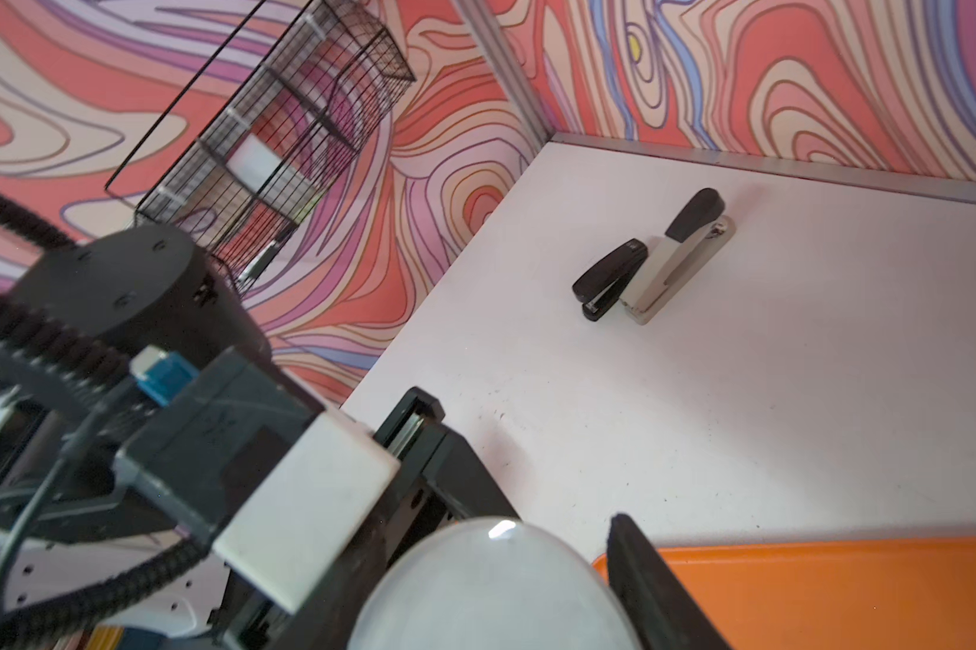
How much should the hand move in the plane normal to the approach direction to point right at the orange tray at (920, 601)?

It needs 26.6 cm to the right and 17.9 cm down.

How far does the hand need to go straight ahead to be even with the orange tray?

About 8.9 cm.

